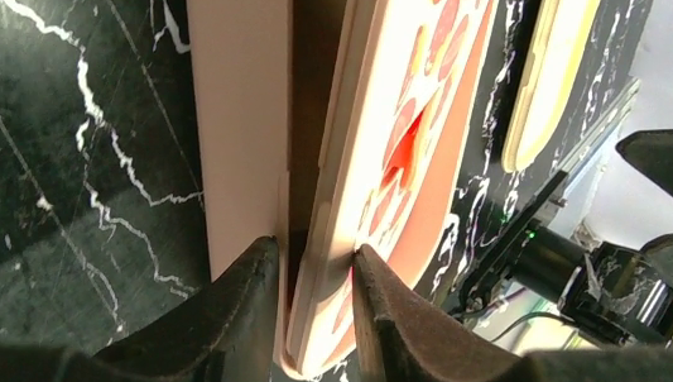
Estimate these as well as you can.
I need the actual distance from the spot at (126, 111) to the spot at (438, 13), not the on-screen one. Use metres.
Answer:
0.085m.
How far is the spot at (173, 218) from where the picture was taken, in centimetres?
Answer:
17.5cm.
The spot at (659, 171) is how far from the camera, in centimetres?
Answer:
25.0cm.
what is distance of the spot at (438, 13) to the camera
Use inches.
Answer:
5.2in.
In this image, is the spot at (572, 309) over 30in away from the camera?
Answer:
No.
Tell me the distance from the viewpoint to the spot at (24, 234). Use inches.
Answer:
5.4in.
